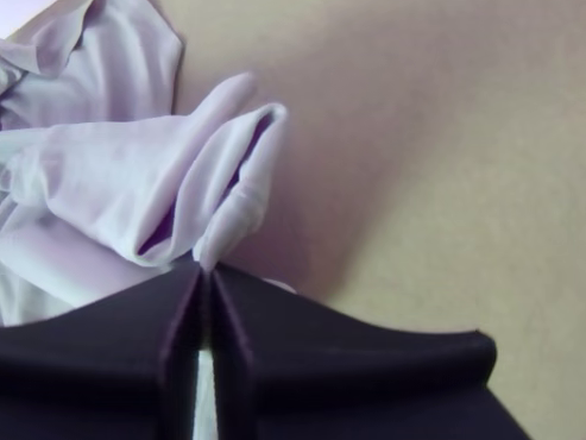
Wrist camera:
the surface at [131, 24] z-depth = 26 centimeters
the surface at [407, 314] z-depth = 20 centimeters
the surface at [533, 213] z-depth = 18 centimeters
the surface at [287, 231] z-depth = 22 centimeters
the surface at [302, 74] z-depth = 22 centimeters
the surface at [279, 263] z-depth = 22 centimeters
